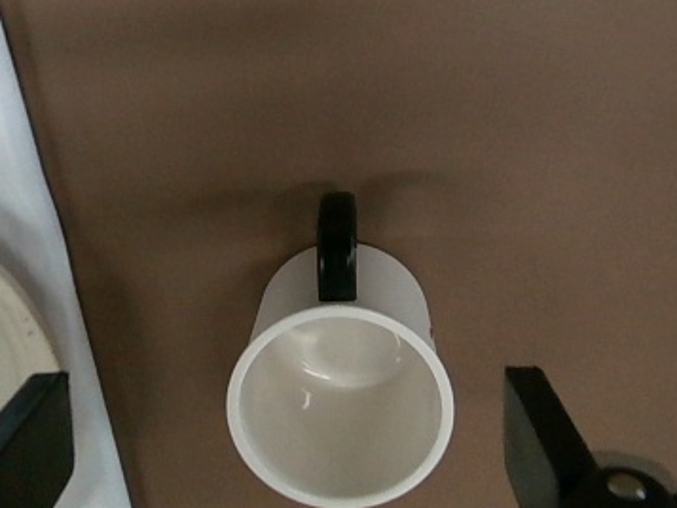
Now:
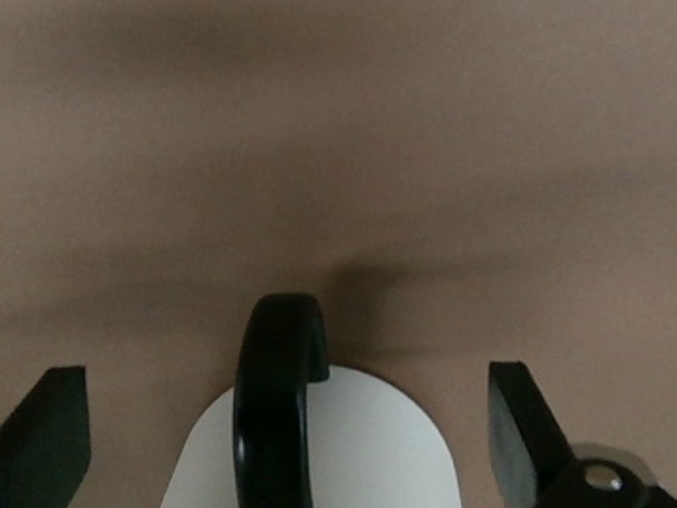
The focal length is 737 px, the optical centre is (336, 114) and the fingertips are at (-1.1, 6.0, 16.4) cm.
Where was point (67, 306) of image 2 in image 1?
[190, 198]
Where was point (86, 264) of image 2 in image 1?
[203, 172]
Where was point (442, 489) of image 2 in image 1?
[419, 310]
